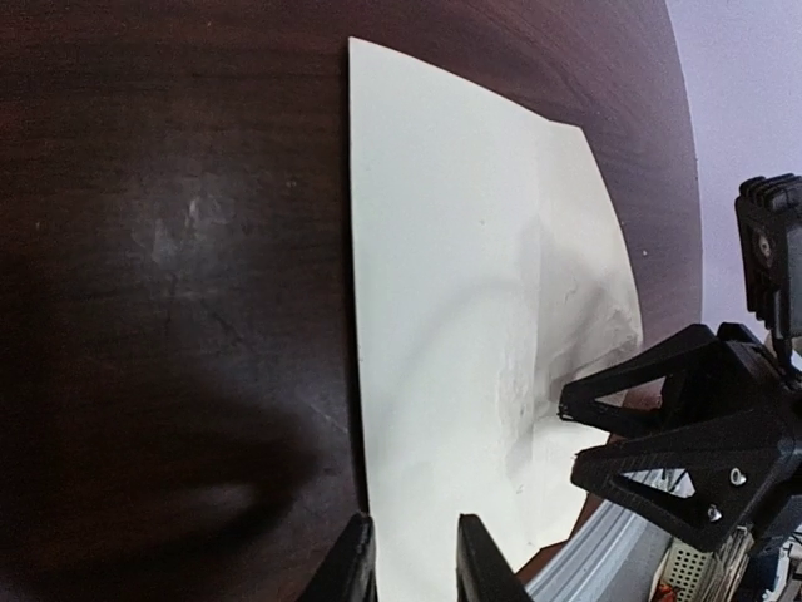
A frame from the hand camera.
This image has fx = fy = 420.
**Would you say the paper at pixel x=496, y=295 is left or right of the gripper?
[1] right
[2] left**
1

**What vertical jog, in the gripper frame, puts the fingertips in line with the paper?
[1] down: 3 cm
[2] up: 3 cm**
2

